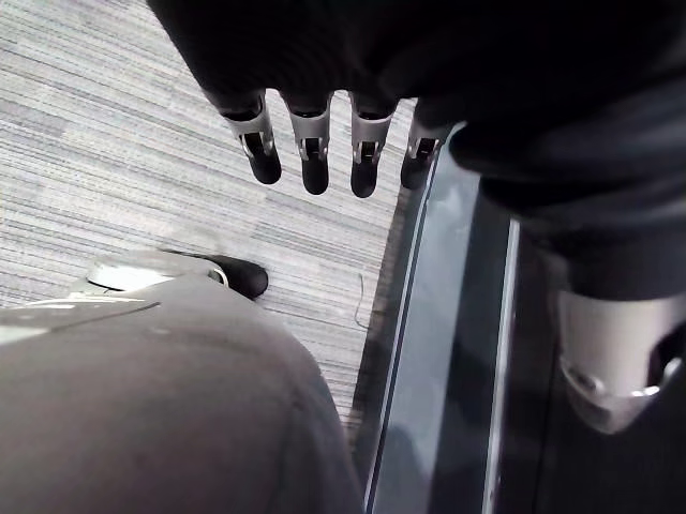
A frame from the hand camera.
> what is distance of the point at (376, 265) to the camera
Looks like 67 centimetres.
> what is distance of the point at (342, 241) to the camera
Looks like 65 centimetres.
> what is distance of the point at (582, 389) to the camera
Looks like 9 centimetres.
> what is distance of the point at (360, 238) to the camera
Looks like 66 centimetres.
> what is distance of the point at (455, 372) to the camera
Looks like 54 centimetres.
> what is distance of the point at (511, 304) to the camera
Looks like 59 centimetres.
